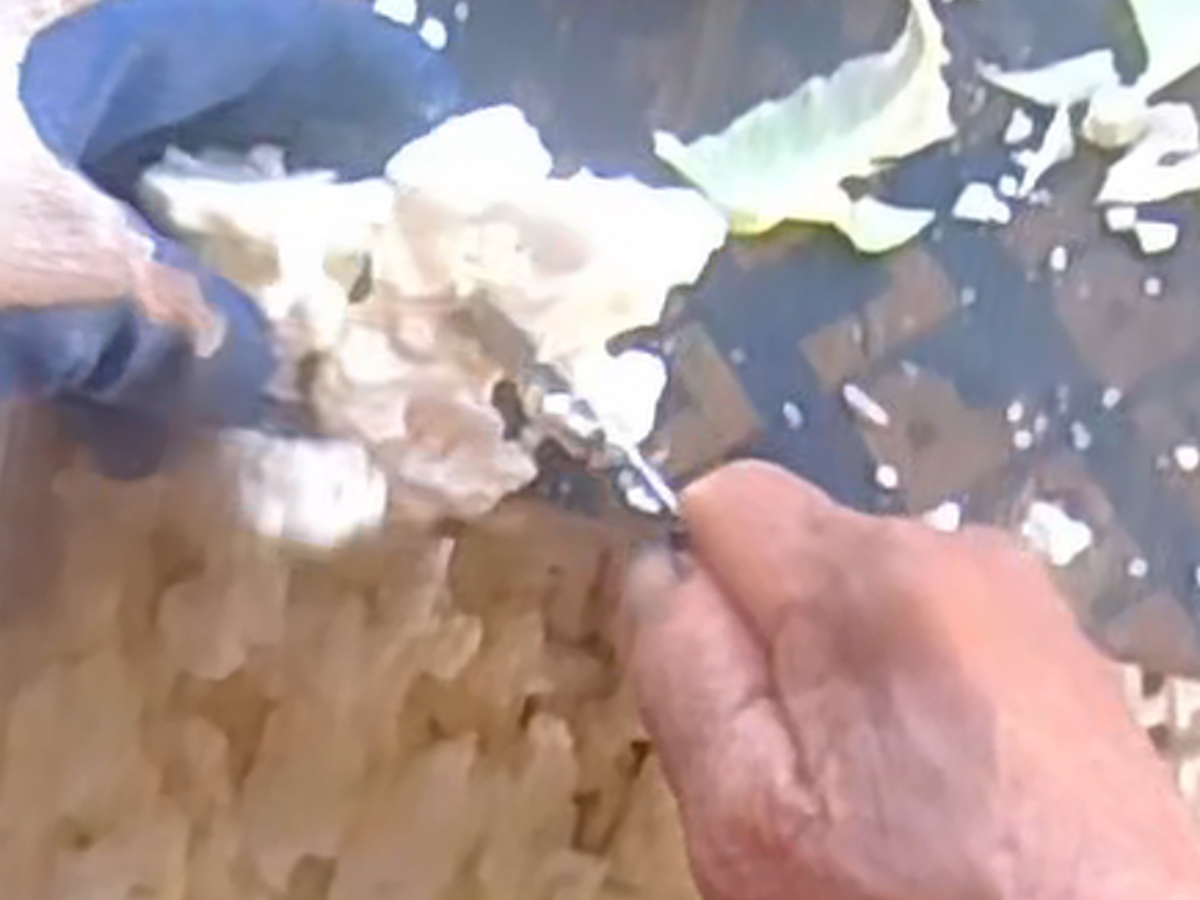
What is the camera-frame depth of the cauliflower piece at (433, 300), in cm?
35.4
